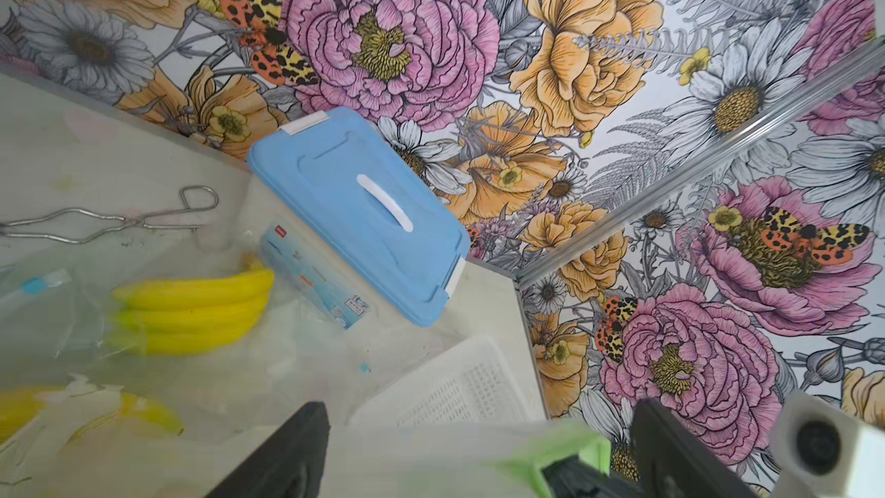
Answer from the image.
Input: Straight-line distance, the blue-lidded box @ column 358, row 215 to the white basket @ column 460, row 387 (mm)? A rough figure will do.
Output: around 399 mm
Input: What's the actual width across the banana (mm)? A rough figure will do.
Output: around 94 mm
